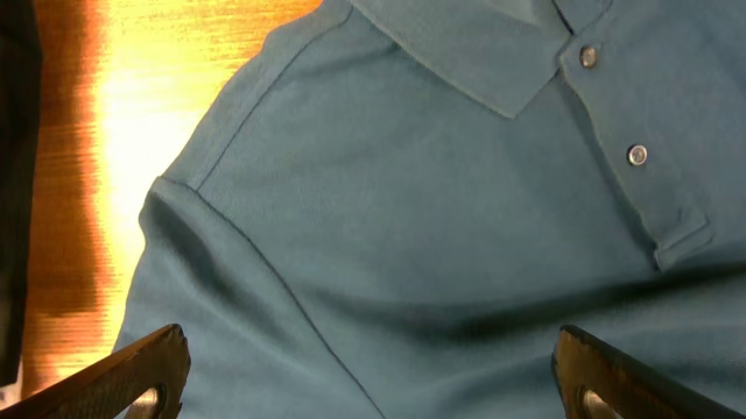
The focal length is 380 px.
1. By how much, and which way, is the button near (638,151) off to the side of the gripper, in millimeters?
Something like 132 millimeters right.
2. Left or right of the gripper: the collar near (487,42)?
Right for the collar near (487,42).
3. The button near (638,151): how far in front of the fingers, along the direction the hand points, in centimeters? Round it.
It's 11 centimeters.
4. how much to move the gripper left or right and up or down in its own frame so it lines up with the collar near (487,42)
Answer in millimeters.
It's 57 millimeters right and 65 millimeters up in the gripper's frame.
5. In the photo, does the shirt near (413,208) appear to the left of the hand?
No.
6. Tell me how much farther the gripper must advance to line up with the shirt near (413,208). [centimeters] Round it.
That'd be 11 centimeters.
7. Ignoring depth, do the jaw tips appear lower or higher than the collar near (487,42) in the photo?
The jaw tips are lower in the photo.
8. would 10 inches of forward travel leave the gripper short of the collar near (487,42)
No.
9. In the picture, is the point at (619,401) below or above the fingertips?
The point at (619,401) appears below the fingertips in the picture.
